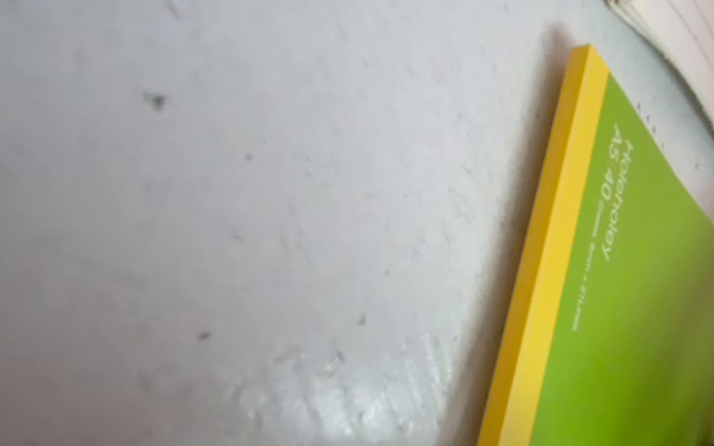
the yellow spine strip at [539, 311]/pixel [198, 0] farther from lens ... the yellow spine strip at [539, 311]
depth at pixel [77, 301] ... 66 millimetres
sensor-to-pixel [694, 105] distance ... 158 millimetres
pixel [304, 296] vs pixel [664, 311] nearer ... pixel [304, 296]
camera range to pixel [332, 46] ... 80 millimetres
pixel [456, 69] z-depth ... 94 millimetres
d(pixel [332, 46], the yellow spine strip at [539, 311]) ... 58 millimetres
